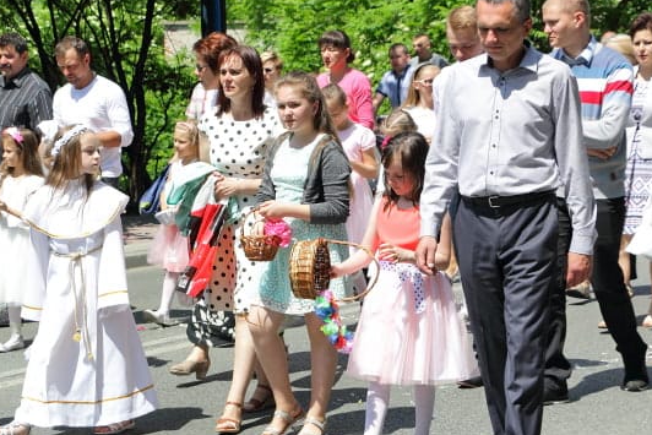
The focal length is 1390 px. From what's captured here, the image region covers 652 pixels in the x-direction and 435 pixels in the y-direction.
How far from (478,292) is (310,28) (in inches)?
817

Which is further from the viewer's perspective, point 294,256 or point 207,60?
point 207,60

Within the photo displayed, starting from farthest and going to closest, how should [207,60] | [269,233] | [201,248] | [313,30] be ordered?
[313,30] > [207,60] > [201,248] > [269,233]

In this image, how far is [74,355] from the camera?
22.3ft

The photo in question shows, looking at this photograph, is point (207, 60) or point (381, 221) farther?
point (207, 60)

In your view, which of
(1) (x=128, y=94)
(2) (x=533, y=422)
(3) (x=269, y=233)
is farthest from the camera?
(1) (x=128, y=94)

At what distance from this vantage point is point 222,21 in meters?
15.9

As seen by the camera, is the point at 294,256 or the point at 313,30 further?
the point at 313,30

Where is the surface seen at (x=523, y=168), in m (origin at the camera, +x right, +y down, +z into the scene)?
(0.76, -0.19, 5.36)

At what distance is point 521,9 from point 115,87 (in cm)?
490

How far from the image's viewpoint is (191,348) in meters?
9.23

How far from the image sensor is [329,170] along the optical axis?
6540 millimetres

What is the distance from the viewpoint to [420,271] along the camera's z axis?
5.90 m

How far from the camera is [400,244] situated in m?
6.16

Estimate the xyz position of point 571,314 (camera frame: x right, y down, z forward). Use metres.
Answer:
(1.77, 0.70, 10.07)

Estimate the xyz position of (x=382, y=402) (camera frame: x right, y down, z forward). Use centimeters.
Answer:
(24, 79, 594)

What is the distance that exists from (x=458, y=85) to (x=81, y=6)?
14.7 m

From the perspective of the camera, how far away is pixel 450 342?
19.5 feet

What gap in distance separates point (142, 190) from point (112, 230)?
44.9 ft

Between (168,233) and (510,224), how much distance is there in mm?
4775

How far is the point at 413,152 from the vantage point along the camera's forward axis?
621 centimetres

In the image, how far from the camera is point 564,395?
7283 millimetres

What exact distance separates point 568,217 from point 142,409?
2.41 m
